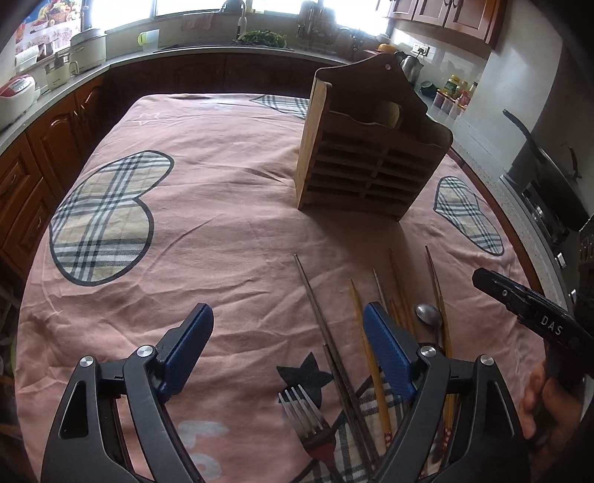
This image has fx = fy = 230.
the spot at <422, 287> distance to camera	0.215m
the wooden utensil holder located at <366, 149> camera distance	0.192m
distance camera to the tablecloth located at <222, 223>	0.216m
the fork located at <306, 419> range from camera	0.129m
depth at the metal spoon located at <427, 314>	0.192m
